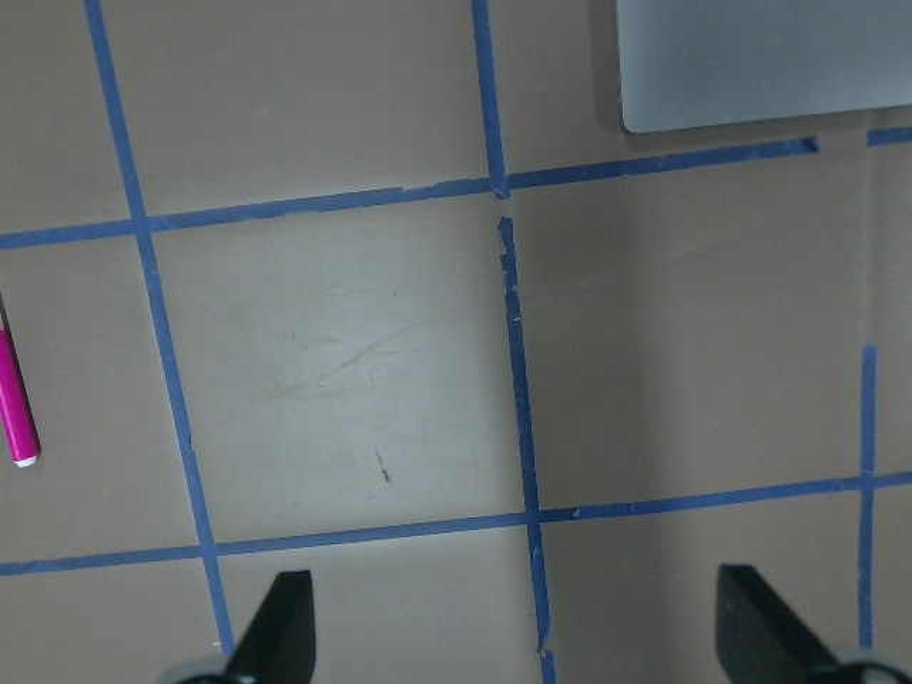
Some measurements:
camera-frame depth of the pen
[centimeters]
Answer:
That's 45.9 cm.
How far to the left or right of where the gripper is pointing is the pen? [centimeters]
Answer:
It comes to 32.5 cm left.
